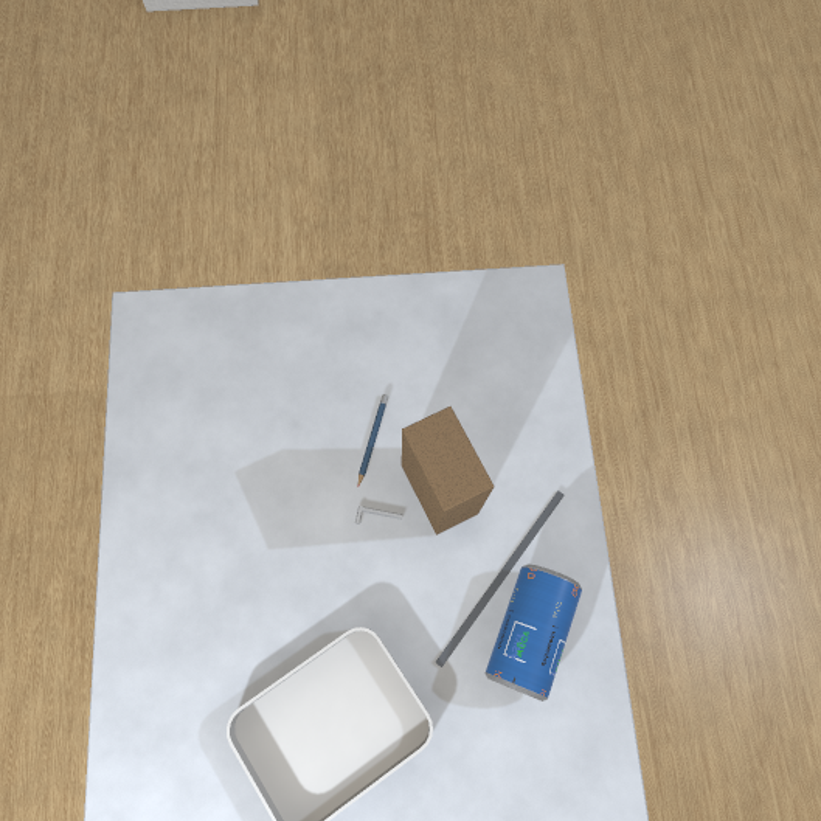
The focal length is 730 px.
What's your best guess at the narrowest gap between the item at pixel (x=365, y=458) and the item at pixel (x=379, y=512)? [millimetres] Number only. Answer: 21
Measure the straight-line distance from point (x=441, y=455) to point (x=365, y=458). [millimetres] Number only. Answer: 169
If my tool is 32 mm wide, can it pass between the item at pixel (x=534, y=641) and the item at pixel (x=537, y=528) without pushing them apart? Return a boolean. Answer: False
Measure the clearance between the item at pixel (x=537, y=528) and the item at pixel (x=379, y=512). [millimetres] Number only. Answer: 120
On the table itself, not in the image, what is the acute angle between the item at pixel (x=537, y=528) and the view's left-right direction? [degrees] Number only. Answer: 53
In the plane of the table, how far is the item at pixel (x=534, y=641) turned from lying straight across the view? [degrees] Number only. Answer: 69
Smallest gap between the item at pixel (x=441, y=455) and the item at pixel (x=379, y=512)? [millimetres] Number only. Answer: 24
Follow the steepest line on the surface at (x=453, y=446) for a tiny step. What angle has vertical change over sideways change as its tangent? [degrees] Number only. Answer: 0
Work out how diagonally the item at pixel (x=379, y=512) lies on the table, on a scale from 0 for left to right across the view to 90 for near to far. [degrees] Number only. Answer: 11
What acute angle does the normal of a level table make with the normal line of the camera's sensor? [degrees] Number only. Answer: 18
